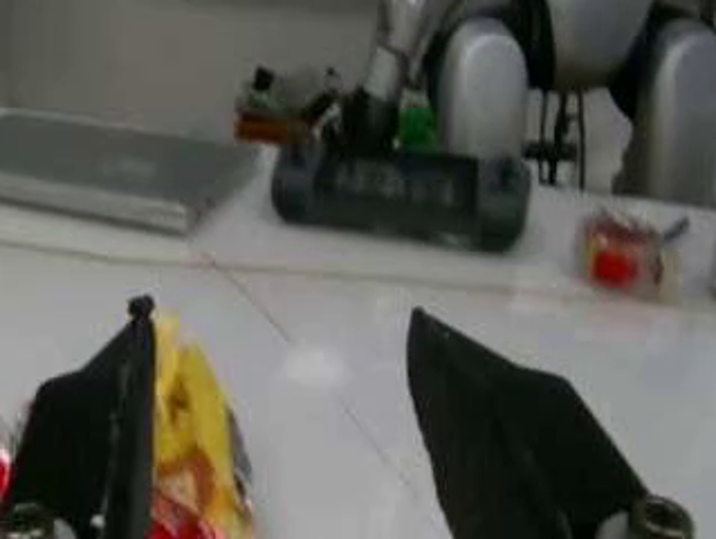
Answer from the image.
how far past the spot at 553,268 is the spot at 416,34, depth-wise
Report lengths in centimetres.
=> approximately 30.1 cm
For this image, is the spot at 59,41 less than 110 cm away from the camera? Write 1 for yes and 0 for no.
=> 0
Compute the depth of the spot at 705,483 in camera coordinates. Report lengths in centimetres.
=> approximately 39.4 cm
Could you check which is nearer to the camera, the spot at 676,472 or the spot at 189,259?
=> the spot at 676,472
